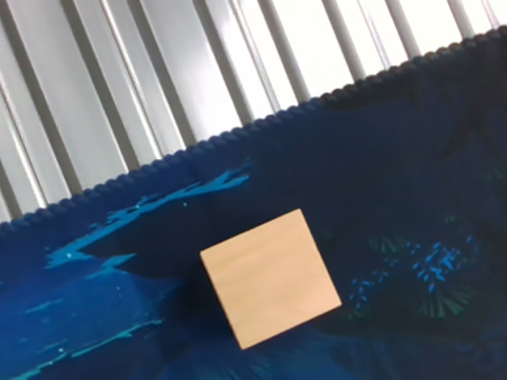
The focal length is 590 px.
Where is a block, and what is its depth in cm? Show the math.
Position in the image: (265, 268)
Edge pixels: (220, 301), (320, 257)
Apparent size = √((320 − 220)² + (301 − 257)²) = 109 px
Real size ≈ 6.1 cm
Depth = focal length × real size ÷ apparent size = 590 × 6.1 ÷ 109 = 33.0 cm
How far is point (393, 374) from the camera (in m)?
0.387
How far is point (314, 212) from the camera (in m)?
0.389
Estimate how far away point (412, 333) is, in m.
0.389
